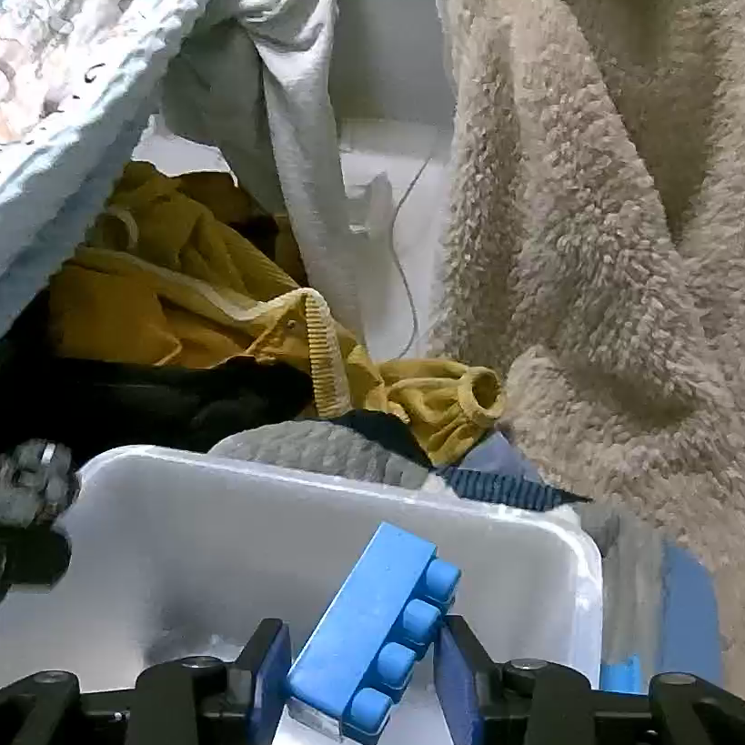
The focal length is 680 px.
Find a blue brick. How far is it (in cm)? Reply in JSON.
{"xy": [357, 658], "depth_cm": 12.8}
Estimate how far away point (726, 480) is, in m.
0.441
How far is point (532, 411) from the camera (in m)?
0.514
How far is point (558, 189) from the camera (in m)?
0.418
